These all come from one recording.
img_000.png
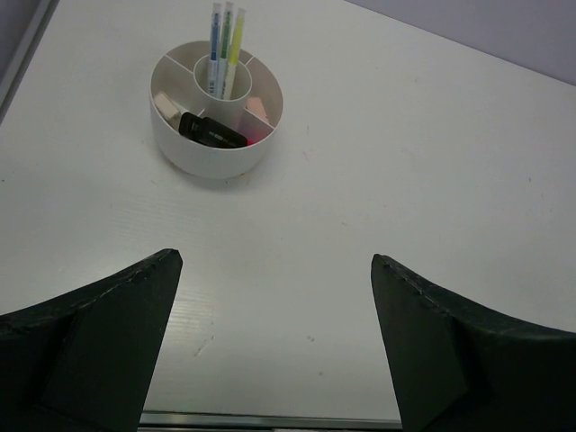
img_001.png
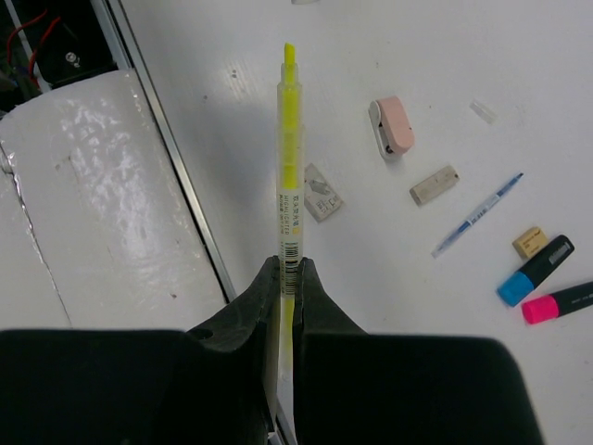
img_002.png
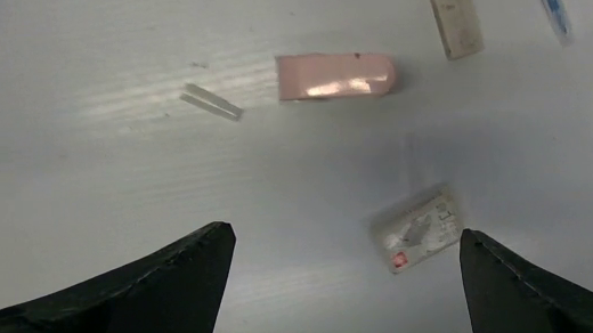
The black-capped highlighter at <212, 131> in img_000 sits 35 cm from the camera.
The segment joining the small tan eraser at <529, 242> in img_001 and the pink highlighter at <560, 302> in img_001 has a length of 8 cm.
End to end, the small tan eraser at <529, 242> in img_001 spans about 4 cm.
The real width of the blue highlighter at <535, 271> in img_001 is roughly 3 cm.
